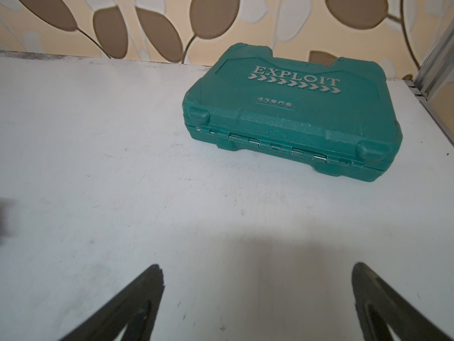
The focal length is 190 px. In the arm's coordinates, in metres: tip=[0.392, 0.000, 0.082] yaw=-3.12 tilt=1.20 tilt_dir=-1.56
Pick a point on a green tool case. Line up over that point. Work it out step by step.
Green tool case: pixel (290, 118)
Where the gripper would land: (253, 302)
Error right in the picture ≈ 0.037 m
Error up in the picture ≈ 0.145 m
Picture right, in the arm's axes = (cos(yaw), sin(yaw)) = (cos(-3.12), sin(-3.12)) = (-1.000, -0.022)
Picture up, in the arm's axes = (-sin(yaw), cos(yaw)) = (0.022, -1.000)
Move = error right × picture right + error up × picture up = 0.037 × (-1.000, -0.022) + 0.145 × (0.022, -1.000) = (-0.034, -0.146) m
Target = tip + move = (0.392, 0.000) + (-0.034, -0.146) = (0.358, -0.146) m
Distance to move = √((-0.034)² + (-0.146)²) = 0.150 m
Lined up to begin with (within 0.02 m)? 0.150 ≥ 0.02, so no
